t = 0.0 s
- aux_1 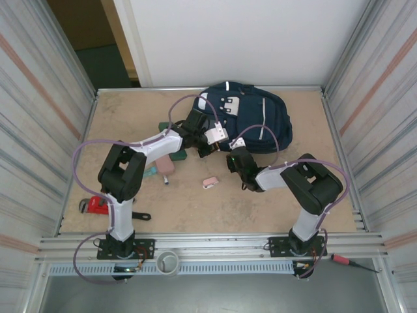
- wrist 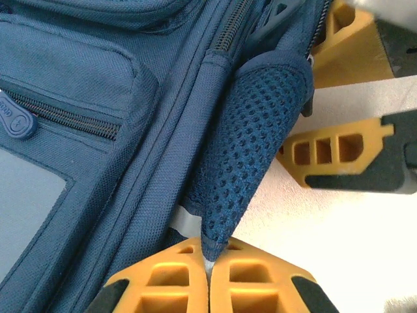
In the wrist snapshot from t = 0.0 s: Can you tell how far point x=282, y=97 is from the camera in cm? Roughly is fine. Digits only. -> 9
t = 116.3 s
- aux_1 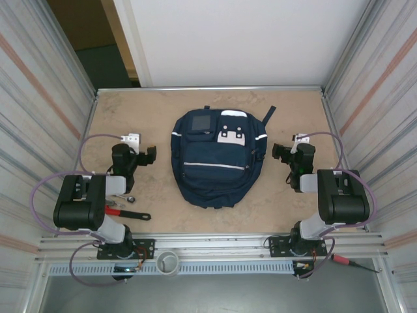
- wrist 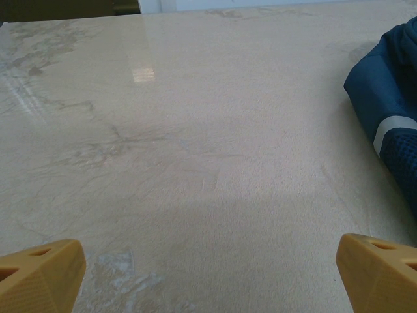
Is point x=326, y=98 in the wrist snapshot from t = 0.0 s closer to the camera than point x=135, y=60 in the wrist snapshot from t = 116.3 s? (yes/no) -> Yes.
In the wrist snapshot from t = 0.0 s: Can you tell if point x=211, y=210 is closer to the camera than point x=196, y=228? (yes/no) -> Yes.
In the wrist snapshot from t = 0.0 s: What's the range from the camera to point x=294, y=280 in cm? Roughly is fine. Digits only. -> 6
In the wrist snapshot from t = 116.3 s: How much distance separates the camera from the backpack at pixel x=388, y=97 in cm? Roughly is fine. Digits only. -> 19
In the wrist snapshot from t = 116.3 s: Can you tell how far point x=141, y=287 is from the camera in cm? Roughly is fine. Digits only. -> 15
